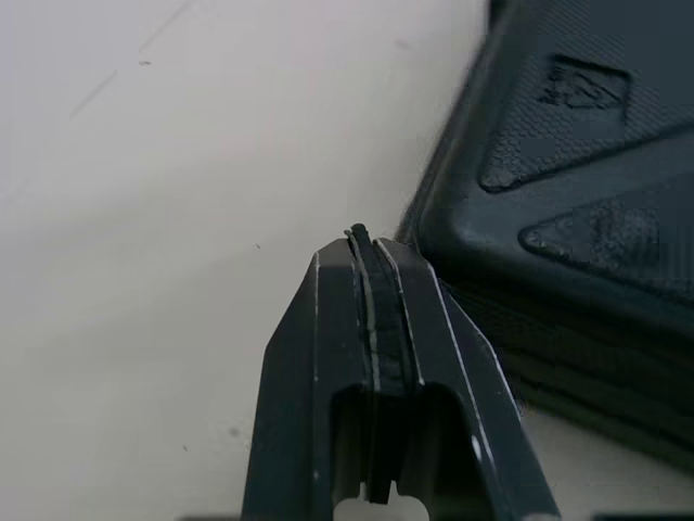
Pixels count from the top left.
the point at (x=526, y=195) z distance from camera ... 8.3 cm.
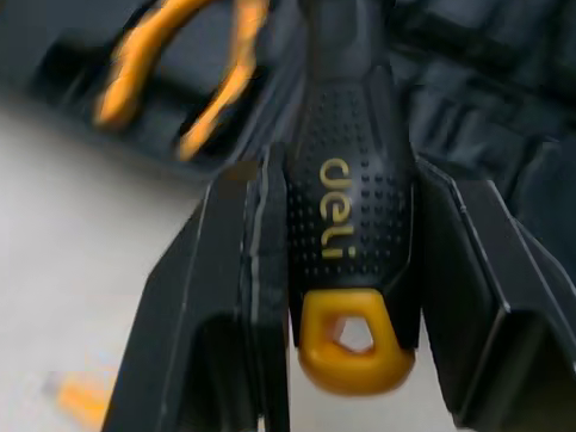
the point at (x=60, y=14) z distance from camera ... 20.4 cm.
